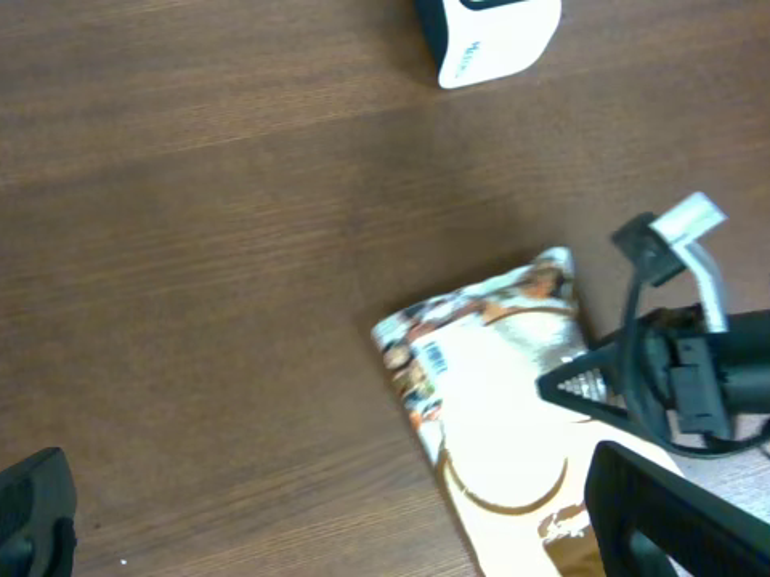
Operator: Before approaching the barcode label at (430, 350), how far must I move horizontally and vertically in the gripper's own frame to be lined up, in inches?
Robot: 2.8 in right; 5.3 in down
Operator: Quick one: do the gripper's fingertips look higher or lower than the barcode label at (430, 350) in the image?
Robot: lower
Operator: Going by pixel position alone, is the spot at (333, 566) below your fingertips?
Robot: yes
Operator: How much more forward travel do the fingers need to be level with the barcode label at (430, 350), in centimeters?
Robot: 25.0 cm
